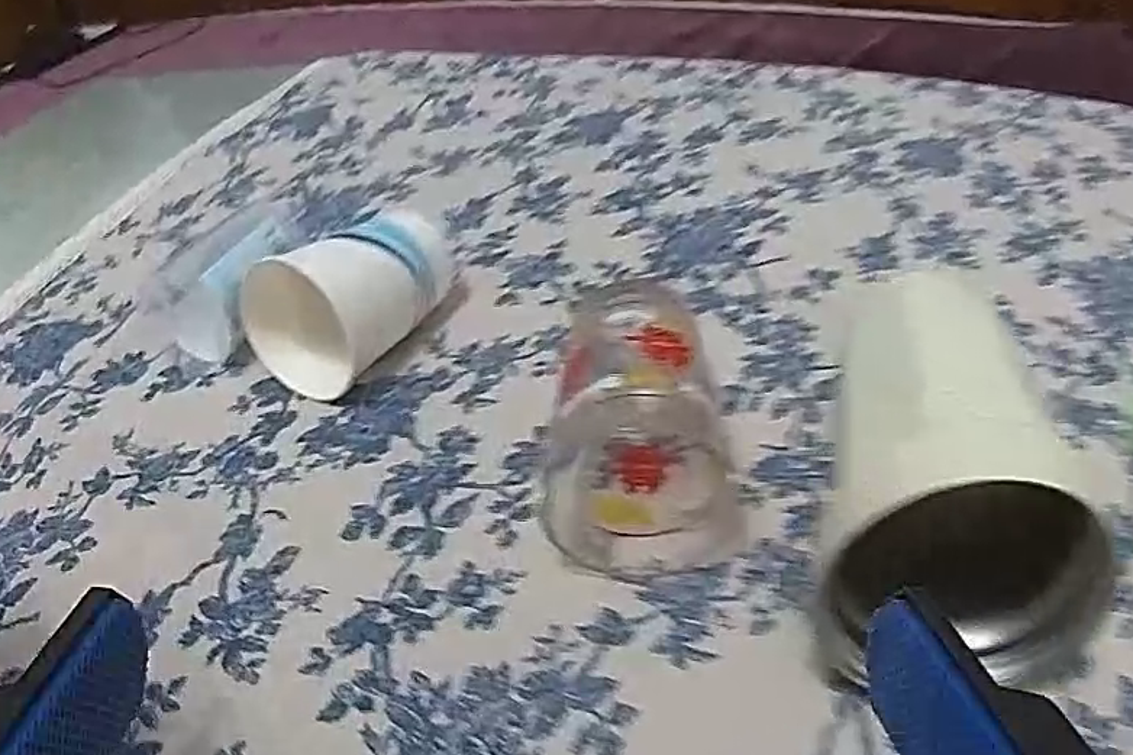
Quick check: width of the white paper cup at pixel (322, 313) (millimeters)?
About 59 mm, judging by the image.
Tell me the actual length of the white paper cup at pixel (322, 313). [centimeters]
I'd guess 10.4 cm.
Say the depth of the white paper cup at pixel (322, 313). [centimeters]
38.5 cm.
